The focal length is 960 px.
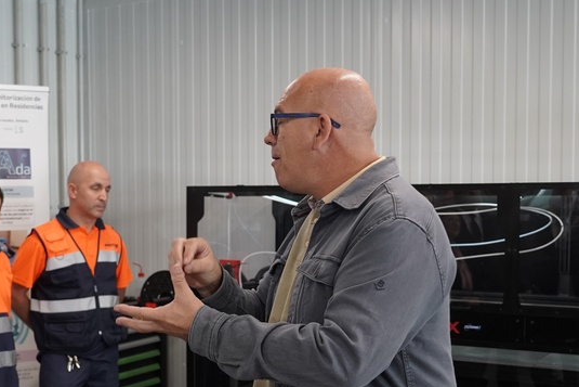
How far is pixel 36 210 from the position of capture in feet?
16.4

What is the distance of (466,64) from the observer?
485 centimetres

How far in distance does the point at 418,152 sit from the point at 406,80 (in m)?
0.37

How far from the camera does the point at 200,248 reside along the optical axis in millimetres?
2174

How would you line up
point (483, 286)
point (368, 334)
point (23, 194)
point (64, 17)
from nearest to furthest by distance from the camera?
point (368, 334) → point (483, 286) → point (23, 194) → point (64, 17)

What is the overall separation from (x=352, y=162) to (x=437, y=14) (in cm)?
299

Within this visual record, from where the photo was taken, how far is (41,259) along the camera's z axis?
4163mm

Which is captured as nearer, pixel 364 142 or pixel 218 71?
pixel 364 142

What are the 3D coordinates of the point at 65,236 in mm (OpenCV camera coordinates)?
(-999, 190, 4226)

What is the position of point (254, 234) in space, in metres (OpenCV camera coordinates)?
(-0.16, 0.19, 4.48)

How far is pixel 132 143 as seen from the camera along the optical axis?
580cm

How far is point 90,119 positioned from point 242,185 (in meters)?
1.77

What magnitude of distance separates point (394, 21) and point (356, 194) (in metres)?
3.14

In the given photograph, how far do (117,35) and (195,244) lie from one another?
13.0 feet

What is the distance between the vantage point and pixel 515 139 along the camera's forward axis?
15.5ft

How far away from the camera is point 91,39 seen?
5.98m

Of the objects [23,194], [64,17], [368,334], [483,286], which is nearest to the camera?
[368,334]

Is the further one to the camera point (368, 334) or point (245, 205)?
point (245, 205)

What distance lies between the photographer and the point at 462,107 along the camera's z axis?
191 inches

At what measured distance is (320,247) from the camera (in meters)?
2.09

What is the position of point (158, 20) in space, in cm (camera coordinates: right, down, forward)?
(-78, -102, 574)

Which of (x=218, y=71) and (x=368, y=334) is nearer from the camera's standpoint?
(x=368, y=334)

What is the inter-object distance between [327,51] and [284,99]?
3.11 meters
